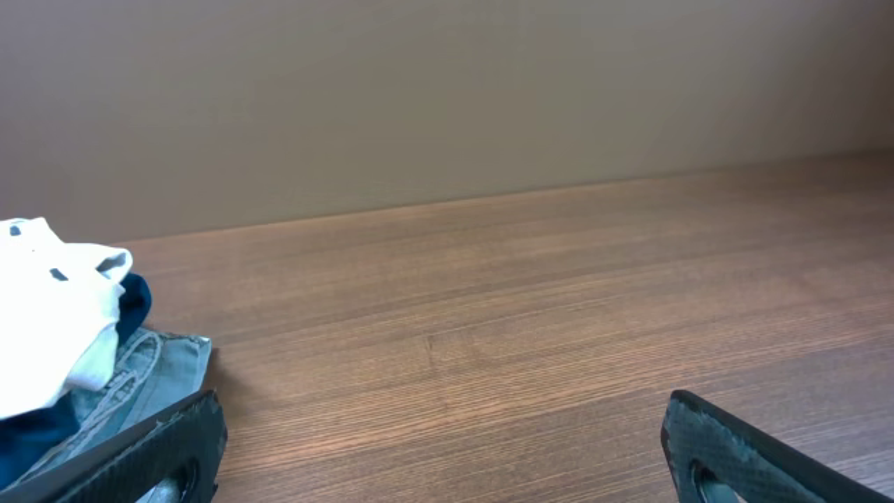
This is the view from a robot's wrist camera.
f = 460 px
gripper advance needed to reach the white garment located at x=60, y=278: 14.4 cm
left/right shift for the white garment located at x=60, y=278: left by 21.2 cm
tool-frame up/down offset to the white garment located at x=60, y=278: down by 4.9 cm
